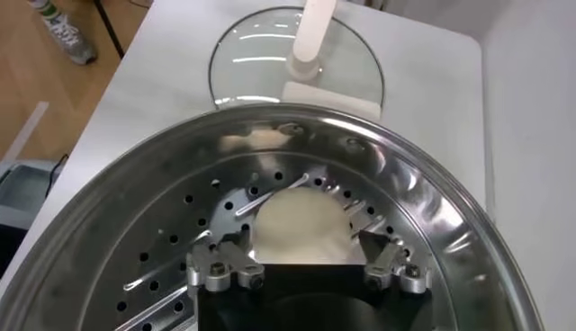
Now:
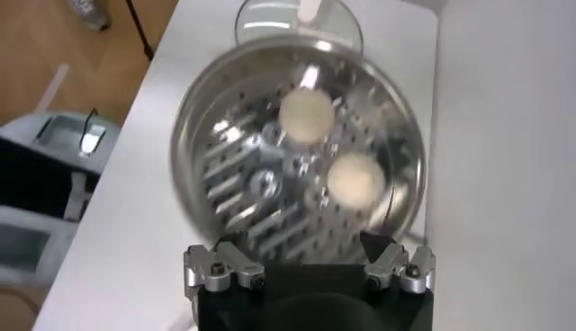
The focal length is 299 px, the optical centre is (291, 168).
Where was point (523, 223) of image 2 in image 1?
out of view
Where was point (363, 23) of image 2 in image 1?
[382, 57]
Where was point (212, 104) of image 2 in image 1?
[136, 219]
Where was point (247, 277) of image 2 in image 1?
on the gripper
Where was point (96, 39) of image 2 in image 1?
[80, 73]
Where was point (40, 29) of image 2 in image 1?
[19, 64]
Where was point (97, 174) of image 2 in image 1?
hidden
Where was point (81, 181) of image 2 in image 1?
hidden
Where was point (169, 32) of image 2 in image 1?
[120, 77]
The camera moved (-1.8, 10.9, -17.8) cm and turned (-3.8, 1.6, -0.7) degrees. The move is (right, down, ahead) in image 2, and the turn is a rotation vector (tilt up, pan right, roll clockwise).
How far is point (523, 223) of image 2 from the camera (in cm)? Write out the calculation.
Same point in image 1: out of view, so can't triangulate
Depth ≈ 37.9 cm
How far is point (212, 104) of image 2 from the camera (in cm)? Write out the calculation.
Same point in image 1: (136, 219)
Lens distortion: small
Corrected for the turn = (136, 219) rotated by (3.8, -1.6, 0.7) degrees = (126, 197)
Parallax in y = 197 − 104 = 93 px
Pixels from centre = 197 − 168 = 29 px
Depth = (focal length × move down − pixels from centre × move ahead) ÷ parallax = (299 × 10.9 − 29 × (-17.8)) ÷ 93 = (3259.1 − (-516.2)) ÷ 93 = 3775.3 ÷ 93 = 40.6 cm
